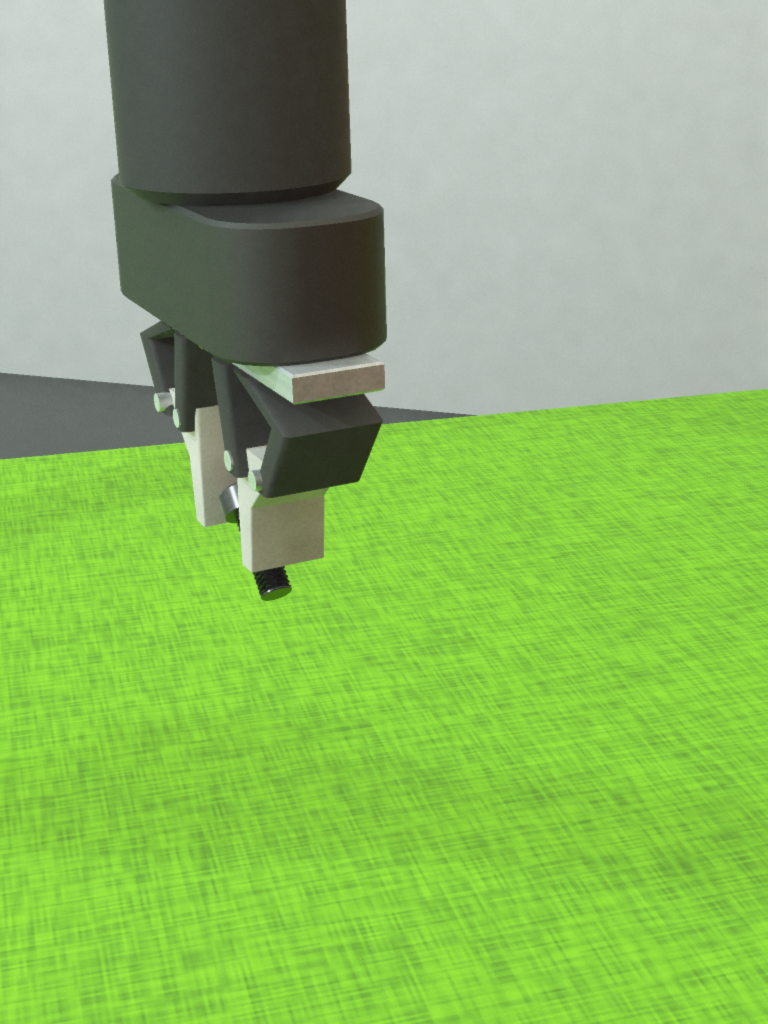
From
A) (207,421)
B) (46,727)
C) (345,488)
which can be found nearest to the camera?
(207,421)

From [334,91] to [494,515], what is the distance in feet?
1.66

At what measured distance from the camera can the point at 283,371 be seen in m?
0.29

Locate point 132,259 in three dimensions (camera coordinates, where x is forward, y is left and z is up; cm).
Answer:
(34.0, 5.8, 5.8)

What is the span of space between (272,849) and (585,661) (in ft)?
0.62

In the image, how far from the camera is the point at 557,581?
0.72 m

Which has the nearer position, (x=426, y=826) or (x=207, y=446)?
(x=207, y=446)

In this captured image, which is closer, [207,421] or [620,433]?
[207,421]

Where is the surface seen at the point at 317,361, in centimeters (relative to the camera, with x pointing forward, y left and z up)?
(29.5, 1.3, 3.0)

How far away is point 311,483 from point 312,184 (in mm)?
62

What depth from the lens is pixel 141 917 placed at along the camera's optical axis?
480 millimetres

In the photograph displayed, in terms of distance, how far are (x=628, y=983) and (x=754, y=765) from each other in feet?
0.46

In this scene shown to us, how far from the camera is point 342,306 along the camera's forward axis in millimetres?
292

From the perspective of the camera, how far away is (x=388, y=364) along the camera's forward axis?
12.676ft

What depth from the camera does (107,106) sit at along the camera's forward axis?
3.82 metres

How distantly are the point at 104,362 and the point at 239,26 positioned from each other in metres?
3.90

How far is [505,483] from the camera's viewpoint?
844 mm

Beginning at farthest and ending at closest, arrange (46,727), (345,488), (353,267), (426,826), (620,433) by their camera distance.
(620,433) > (345,488) > (46,727) > (426,826) > (353,267)

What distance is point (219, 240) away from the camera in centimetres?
28.7

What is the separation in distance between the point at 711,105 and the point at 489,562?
9.577ft

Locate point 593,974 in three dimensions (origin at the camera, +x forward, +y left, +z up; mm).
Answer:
(454, -64, -142)

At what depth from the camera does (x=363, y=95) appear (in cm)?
362.7
